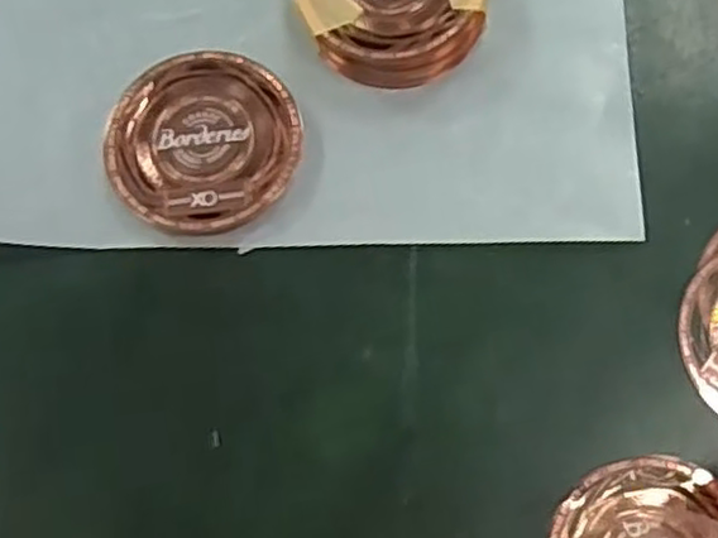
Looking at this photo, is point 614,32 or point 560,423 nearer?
point 560,423

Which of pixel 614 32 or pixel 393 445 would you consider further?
pixel 614 32

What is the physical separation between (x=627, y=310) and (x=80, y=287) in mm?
170

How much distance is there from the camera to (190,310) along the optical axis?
27.4cm

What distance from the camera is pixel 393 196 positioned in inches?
10.76

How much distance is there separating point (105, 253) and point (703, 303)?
0.188 meters

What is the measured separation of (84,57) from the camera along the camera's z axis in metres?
0.299

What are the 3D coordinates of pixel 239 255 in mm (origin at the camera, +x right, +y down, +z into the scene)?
(-36, -4, 275)

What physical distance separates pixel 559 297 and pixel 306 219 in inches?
3.31

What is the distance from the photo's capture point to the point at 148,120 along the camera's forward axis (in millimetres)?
278

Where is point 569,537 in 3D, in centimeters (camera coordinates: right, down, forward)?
(6.2, 7.8, 24.3)

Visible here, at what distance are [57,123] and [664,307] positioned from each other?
0.205 m

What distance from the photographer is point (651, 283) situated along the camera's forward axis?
0.260 meters

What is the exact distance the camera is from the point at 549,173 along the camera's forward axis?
0.886 ft

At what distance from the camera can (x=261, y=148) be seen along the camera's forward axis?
0.900 feet

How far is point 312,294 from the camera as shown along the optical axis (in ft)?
0.881

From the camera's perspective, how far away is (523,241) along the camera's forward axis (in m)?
0.266

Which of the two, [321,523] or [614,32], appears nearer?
[321,523]

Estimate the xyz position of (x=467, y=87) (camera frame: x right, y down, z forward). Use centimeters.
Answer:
(3.7, -6.1, 28.1)

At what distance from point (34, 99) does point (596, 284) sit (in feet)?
0.638

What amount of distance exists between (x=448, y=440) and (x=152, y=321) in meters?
0.099
